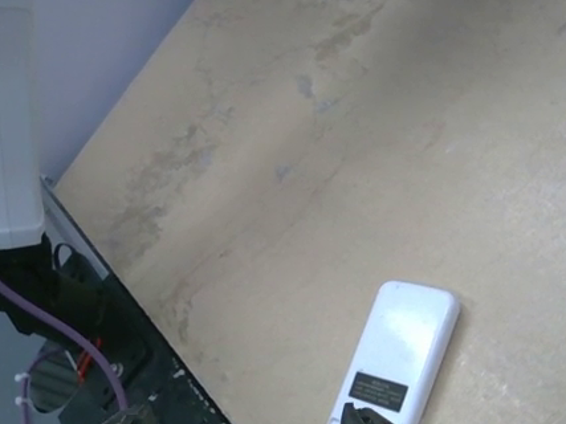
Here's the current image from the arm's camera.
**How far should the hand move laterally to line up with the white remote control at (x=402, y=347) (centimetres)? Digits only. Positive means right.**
9.4

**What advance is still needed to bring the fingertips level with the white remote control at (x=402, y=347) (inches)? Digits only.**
5.5

